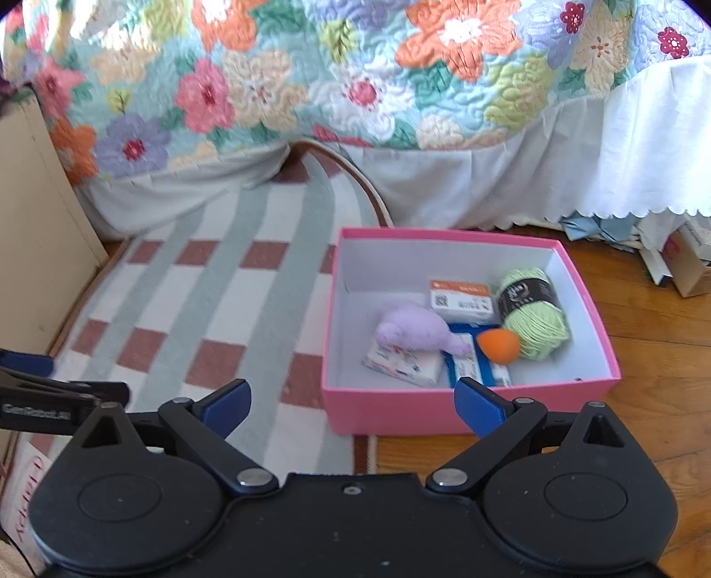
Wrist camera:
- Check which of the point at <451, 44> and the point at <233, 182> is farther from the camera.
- Farther: the point at <233, 182>
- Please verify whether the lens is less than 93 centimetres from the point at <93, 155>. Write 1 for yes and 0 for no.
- 1
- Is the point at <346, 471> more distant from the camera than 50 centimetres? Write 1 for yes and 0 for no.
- 0
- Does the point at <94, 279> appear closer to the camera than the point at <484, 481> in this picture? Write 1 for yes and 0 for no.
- 0
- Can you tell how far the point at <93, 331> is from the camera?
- The camera is 43.0 centimetres from the point at <93, 331>.
